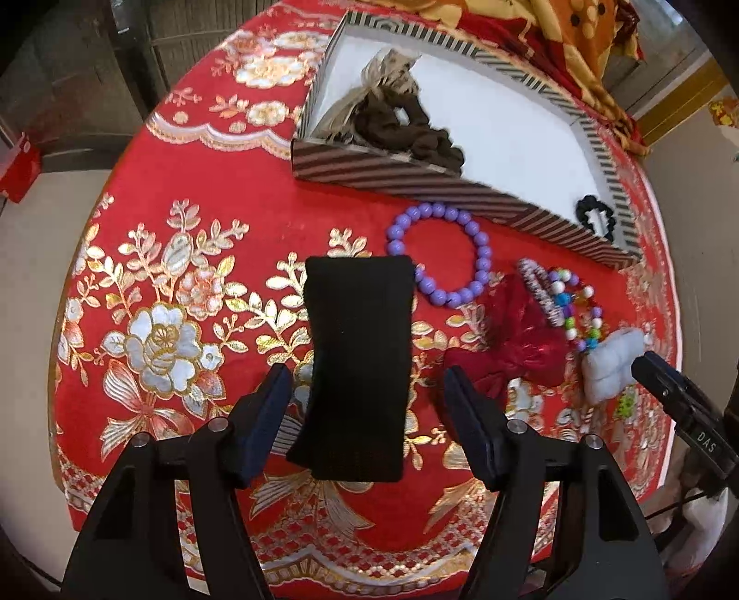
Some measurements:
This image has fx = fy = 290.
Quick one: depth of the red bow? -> 0.146 metres
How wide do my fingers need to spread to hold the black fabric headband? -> 0.042 metres
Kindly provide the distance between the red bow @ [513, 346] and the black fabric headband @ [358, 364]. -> 0.092 metres
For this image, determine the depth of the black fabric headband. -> 0.116 metres
